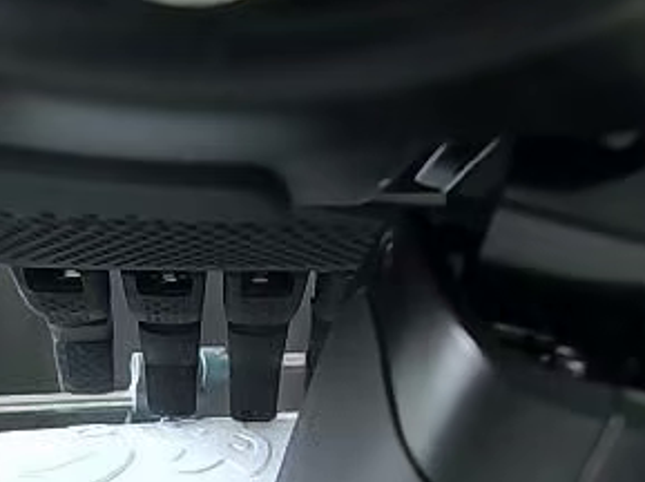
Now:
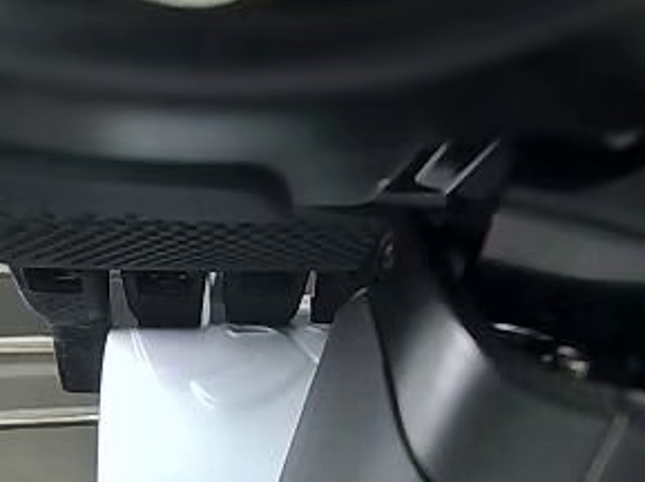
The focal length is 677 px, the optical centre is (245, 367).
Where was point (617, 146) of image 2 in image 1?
on the gripper
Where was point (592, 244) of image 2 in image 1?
on the gripper
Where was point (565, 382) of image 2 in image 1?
on the gripper
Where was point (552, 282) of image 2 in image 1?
on the gripper
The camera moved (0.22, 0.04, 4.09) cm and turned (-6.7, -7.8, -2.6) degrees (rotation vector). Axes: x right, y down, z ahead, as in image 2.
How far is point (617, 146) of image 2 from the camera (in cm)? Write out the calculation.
Match in image 1: it moves with the camera, so can't triangulate
Estimated depth ~ 6.3 cm
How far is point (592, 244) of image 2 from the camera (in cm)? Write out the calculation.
Match in image 1: it moves with the camera, so can't triangulate
Estimated depth ~ 6.5 cm
